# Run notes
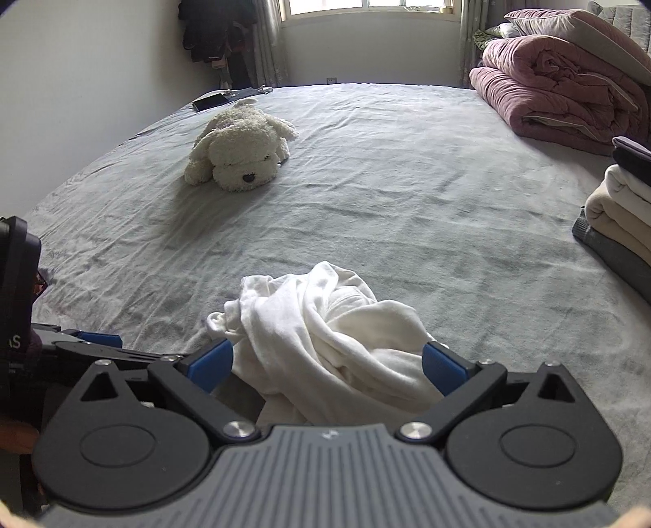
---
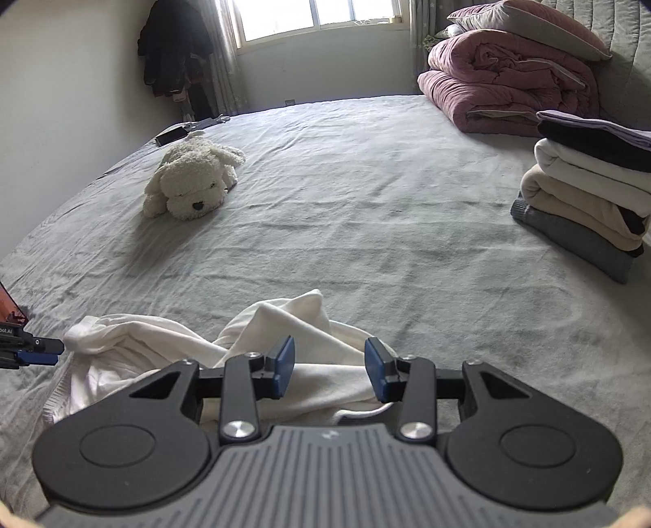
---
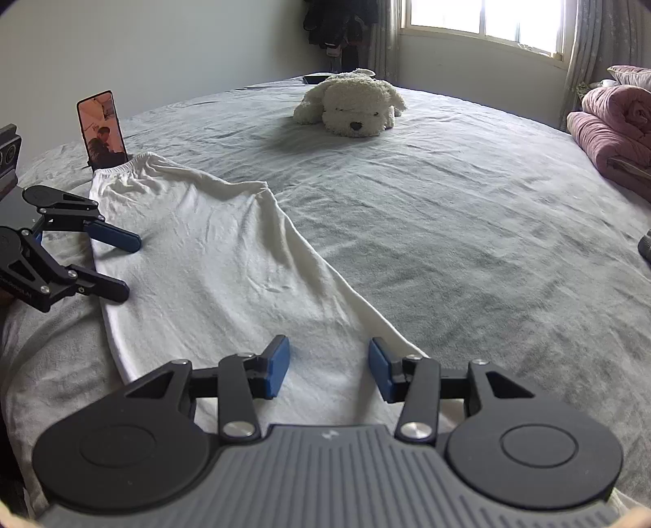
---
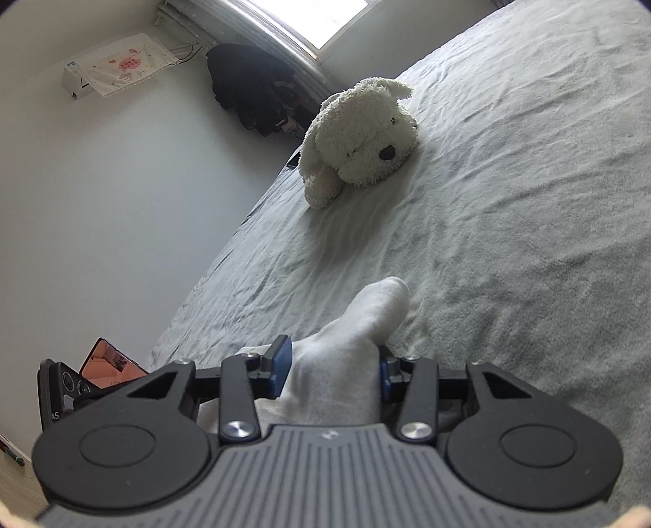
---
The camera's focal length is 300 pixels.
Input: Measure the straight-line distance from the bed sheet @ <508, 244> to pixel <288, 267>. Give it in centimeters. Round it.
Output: Just about 28 centimeters.
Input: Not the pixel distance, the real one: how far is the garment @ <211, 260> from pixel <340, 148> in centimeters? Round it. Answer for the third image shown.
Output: Straight line: 31 centimeters.
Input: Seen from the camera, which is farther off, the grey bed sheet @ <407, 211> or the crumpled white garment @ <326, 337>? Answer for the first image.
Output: Farther: the grey bed sheet
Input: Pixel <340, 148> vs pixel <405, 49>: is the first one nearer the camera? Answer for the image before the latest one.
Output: Yes.
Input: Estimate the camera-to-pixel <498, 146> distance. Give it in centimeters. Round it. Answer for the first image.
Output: Around 55 centimeters.
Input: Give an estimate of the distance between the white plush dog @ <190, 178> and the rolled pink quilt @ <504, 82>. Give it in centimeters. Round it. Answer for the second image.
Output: Just about 82 centimeters.
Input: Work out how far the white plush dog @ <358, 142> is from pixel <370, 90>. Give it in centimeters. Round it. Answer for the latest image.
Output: Approximately 7 centimeters.
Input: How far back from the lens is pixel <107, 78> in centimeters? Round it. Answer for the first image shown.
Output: 125 centimeters or so.
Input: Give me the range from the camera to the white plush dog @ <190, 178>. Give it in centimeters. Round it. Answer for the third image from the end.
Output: Depth: 47 centimeters.
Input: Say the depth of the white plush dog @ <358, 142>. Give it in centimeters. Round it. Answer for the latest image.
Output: 34 centimeters from the camera.
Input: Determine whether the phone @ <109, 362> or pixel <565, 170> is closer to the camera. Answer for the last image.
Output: The closer one is pixel <565, 170>.
